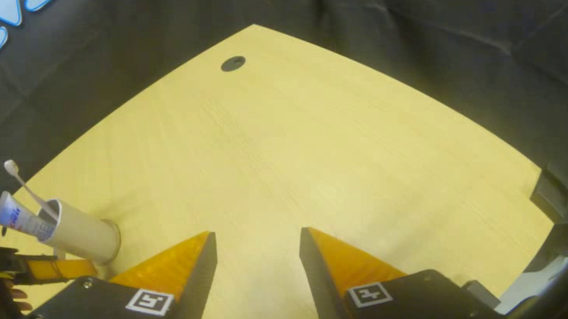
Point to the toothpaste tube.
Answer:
(20,219)

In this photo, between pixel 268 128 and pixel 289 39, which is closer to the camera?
pixel 268 128

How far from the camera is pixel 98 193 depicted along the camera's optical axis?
361mm

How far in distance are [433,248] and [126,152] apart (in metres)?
0.51

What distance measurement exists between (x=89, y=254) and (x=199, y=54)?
60.8 cm

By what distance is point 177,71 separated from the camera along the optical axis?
0.56 meters

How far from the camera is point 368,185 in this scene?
0.26m

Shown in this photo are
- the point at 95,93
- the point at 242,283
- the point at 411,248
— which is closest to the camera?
the point at 411,248

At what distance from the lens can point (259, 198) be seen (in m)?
0.29

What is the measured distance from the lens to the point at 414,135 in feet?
0.90

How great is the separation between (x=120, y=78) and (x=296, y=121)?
504 millimetres

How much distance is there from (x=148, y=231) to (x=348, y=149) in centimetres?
28.8

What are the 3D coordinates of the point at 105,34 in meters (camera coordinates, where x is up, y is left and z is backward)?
(0.331, 0.427, -0.413)

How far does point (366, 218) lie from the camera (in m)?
0.24

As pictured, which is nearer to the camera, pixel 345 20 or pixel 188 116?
pixel 188 116

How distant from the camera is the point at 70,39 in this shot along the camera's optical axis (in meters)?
0.36

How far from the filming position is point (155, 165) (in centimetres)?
36.8

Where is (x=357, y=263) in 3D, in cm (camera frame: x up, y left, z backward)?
(-5.9, -3.7, -11.1)

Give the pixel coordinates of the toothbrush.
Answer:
(25, 183)
